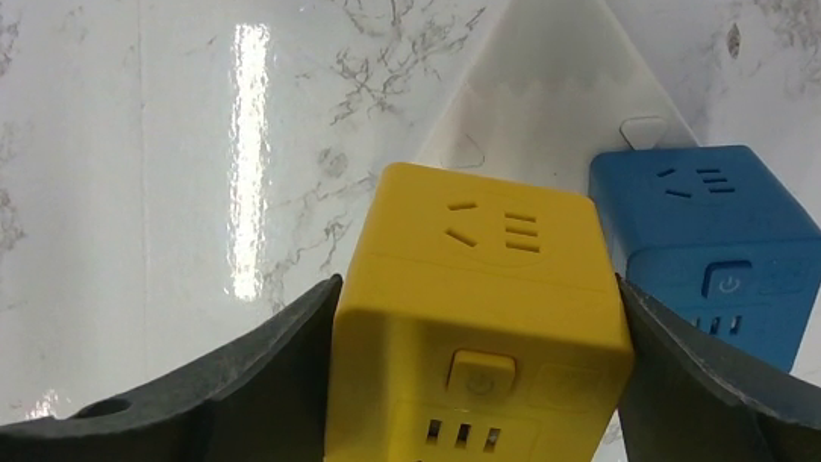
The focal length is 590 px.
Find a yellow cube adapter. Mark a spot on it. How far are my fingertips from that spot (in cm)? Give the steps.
Where the fingertips would meet: pixel (474, 294), depth: about 14.9 cm
Yellow cube adapter: pixel (482, 353), depth: about 11.4 cm
Ahead = object depth - fingertip depth = 11.4 - 14.9 = -3.5 cm
Right of the fingertips: about 0.2 cm
Down from the fingertips: about 0.6 cm
Total distance = sqrt(ahead^2 + right^2 + down^2) = sqrt((-3.5)^2 + 0.2^2 + 0.6^2) = 3.6 cm
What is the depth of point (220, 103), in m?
0.24
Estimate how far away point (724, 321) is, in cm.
17.8
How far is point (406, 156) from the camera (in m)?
0.25
